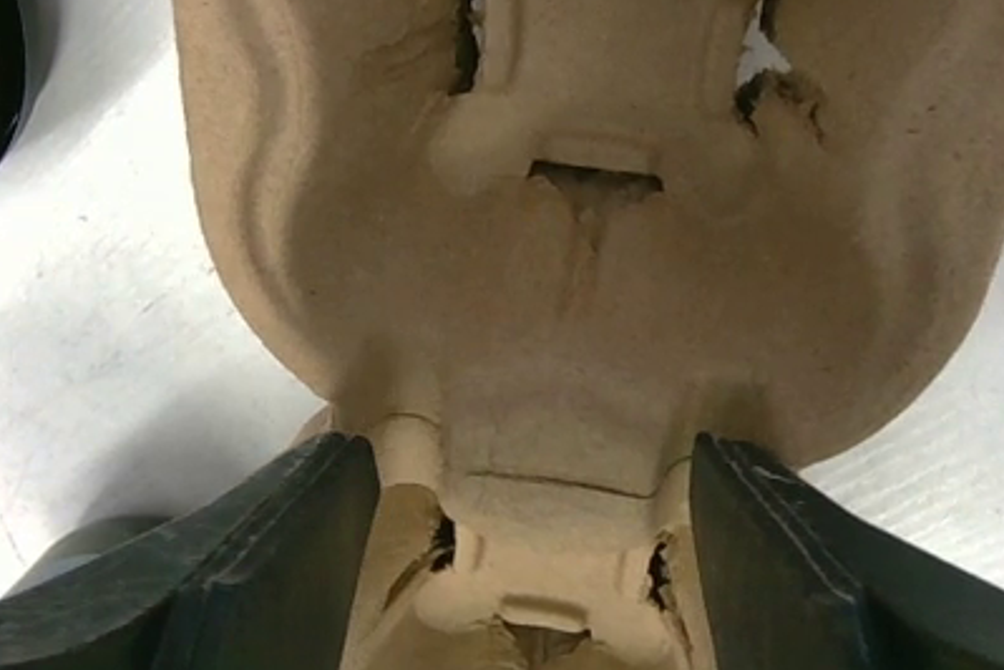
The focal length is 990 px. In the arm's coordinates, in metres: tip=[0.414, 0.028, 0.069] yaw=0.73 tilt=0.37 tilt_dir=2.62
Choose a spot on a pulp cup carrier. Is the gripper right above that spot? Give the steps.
Pulp cup carrier: pixel (612, 56)
Where the gripper would land: (511, 403)
Gap right in the image ≈ 0.010 m
Gap up in the image ≈ 0.042 m
Image right, in the arm's axes = (cos(yaw), sin(yaw)) = (cos(0.73), sin(0.73)) = (0.745, 0.667)
Image up, in the arm's axes = (-sin(yaw), cos(yaw)) = (-0.667, 0.745)
Move = gap right × image right + gap up × image up = 0.010 × (0.745, 0.667) + 0.042 × (-0.667, 0.745) = (-0.021, 0.038) m
Goal = tip + move = (0.414, 0.028) + (-0.021, 0.038) = (0.393, 0.066) m
Length of the move = √((-0.021)² + 0.038²) = 0.043 m
Lined up (within 0.02 m)? 0.043 ≥ 0.02, so no
